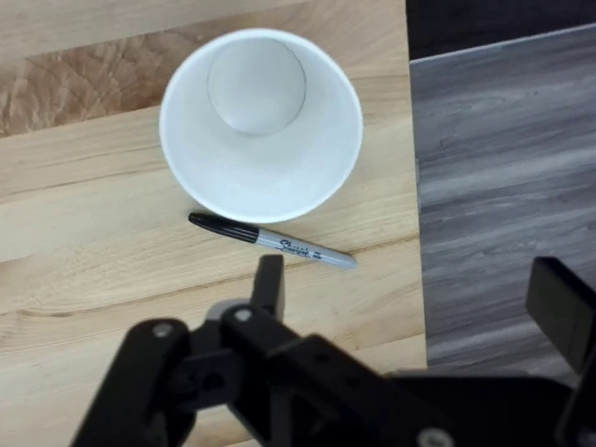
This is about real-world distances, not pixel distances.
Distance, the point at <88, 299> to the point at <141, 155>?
Somewhere around 12.8 centimetres.

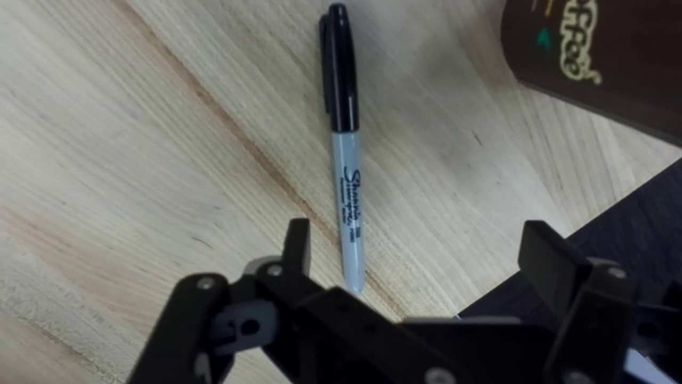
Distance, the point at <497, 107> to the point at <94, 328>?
Somewhere around 22.9 centimetres.

